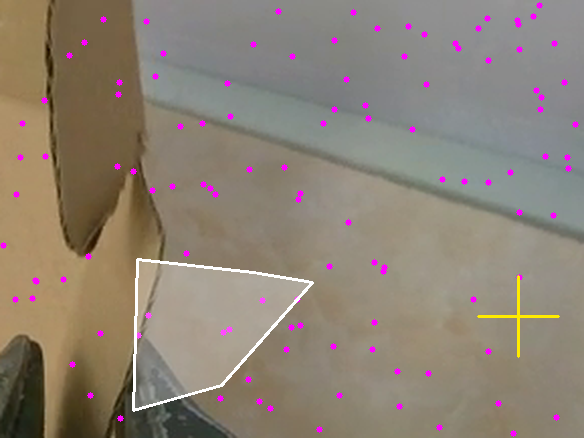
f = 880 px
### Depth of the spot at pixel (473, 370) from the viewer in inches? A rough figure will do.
10

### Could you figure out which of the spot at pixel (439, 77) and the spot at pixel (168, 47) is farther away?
spot at pixel (168, 47)

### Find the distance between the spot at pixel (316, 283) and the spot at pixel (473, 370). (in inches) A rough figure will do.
2

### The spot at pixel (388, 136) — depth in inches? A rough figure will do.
13

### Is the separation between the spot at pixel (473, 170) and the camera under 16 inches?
yes

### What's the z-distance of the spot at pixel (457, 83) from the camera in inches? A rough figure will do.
12

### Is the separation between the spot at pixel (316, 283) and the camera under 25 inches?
yes

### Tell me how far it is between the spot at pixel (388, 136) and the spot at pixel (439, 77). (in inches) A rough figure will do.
1

